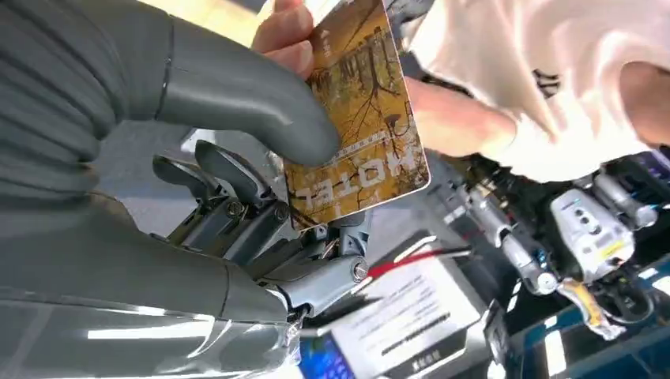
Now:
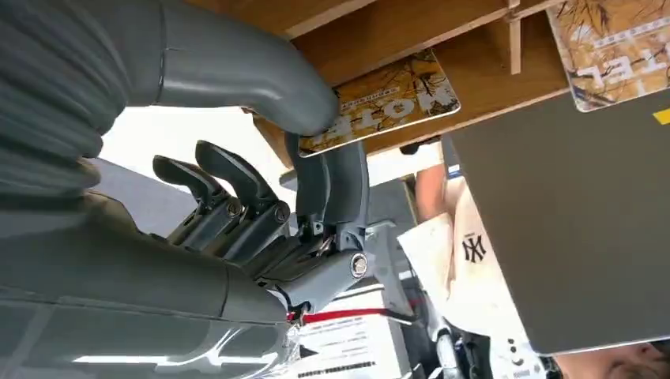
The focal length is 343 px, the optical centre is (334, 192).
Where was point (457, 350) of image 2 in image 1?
[527, 246]
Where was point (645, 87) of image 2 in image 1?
out of view
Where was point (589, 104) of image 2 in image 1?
out of view
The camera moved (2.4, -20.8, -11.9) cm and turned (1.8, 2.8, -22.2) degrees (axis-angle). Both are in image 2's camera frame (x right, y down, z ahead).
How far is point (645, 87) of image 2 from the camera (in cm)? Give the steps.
In image 1: out of view, so can't triangulate
Depth by eye ~ 12.4 cm
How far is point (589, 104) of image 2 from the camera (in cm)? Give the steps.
In image 1: out of view, so can't triangulate
Depth by eye ~ 12.8 cm
